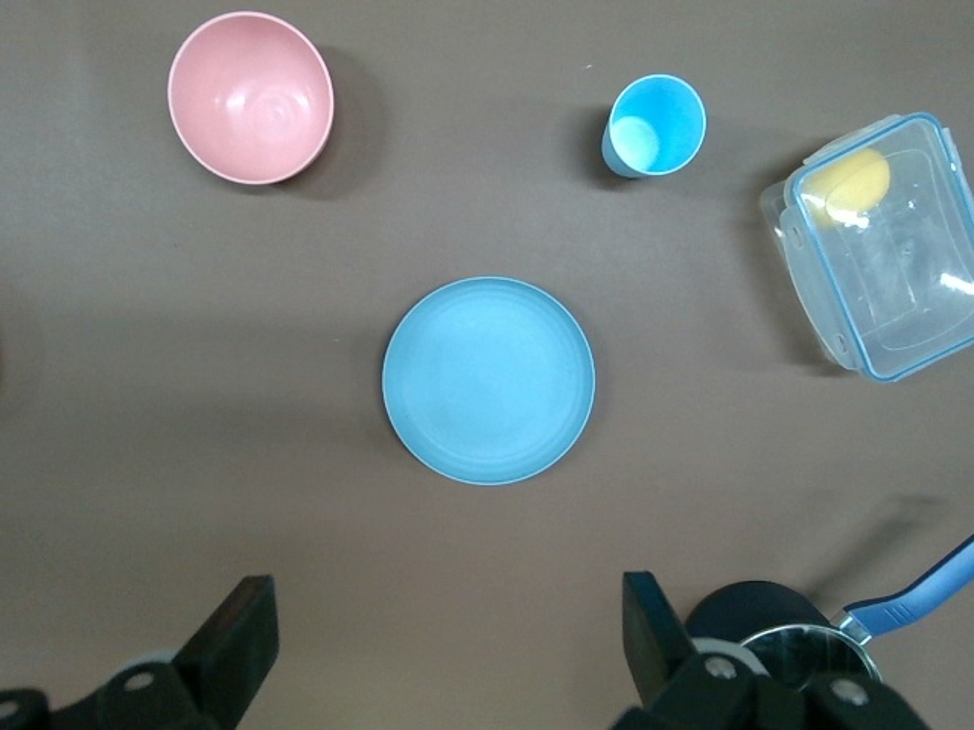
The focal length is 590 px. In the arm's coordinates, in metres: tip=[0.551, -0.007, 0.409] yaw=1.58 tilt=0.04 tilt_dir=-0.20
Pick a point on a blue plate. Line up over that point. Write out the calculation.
Blue plate: pixel (487, 380)
Where the gripper would land: (478, 365)
Gap right in the image ≈ 0.009 m
Gap up in the image ≈ -0.015 m
Image right, in the arm's axes = (cos(yaw), sin(yaw)) = (cos(1.58), sin(1.58)) = (-0.009, 1.000)
Image up, in the arm's axes = (-sin(yaw), cos(yaw)) = (-1.000, -0.009)
Move = gap right · image right + gap up · image up = 0.009 · (-0.009, 1.000) + (-0.015) · (-1.000, -0.009) = (0.015, 0.009) m
Target = tip + move = (0.551, -0.007) + (0.015, 0.009) = (0.566, 0.002) m
Distance to move = √(0.015² + 0.009²) = 0.017 m
Already lined up (within 0.02 m)? 0.017 < 0.02, so yes
